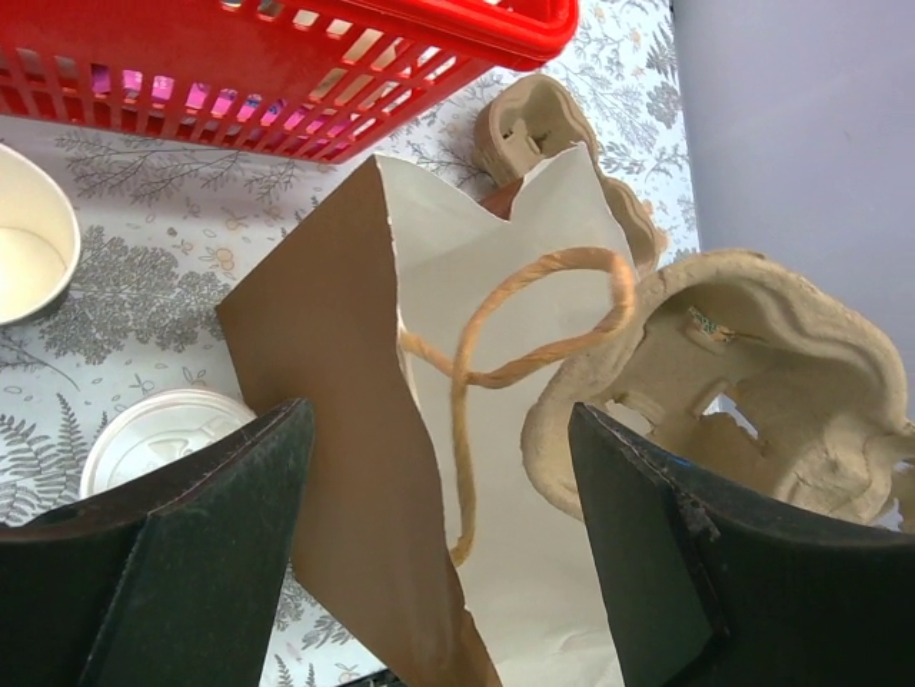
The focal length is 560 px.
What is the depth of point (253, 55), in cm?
27.4
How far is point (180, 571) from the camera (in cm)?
7.7
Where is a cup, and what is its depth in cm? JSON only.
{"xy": [39, 229], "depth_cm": 33.2}
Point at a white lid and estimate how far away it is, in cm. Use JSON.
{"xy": [169, 425], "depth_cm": 27.0}
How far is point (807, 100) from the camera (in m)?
0.606
